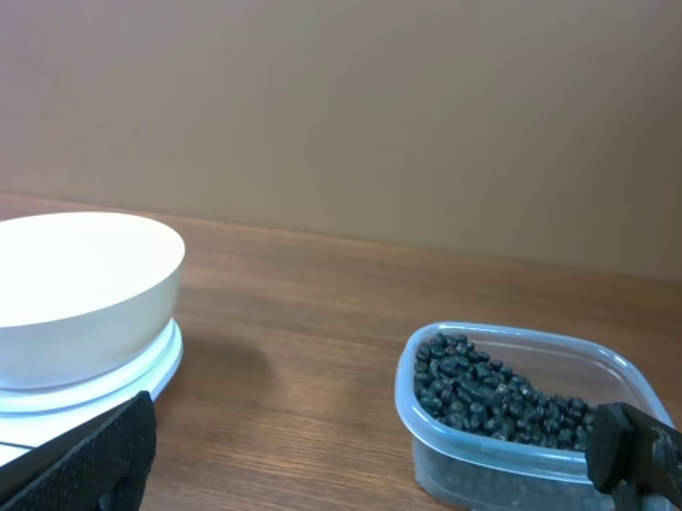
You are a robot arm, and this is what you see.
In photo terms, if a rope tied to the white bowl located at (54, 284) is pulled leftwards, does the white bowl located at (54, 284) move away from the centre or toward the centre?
away from the centre
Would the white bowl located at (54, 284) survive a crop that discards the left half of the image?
no
